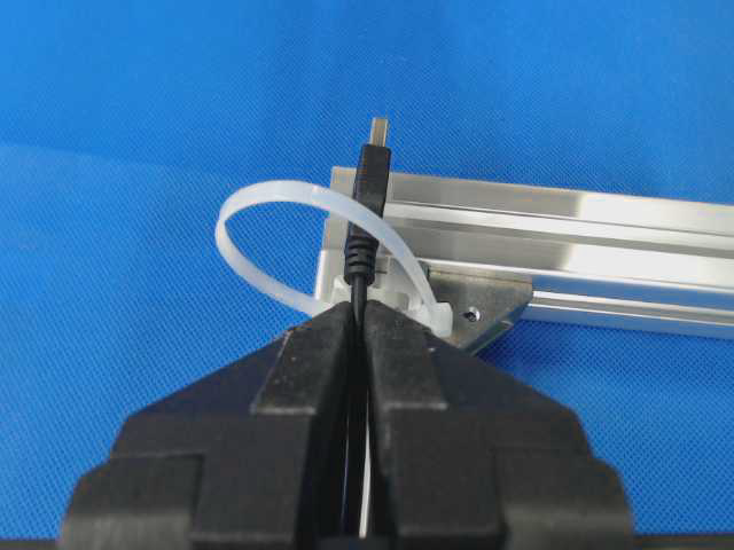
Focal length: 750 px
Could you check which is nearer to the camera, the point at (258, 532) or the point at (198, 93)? The point at (258, 532).
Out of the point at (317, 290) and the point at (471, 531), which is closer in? The point at (471, 531).
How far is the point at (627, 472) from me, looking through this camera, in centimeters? 19.8 centimetres.
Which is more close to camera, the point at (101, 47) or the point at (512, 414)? The point at (512, 414).
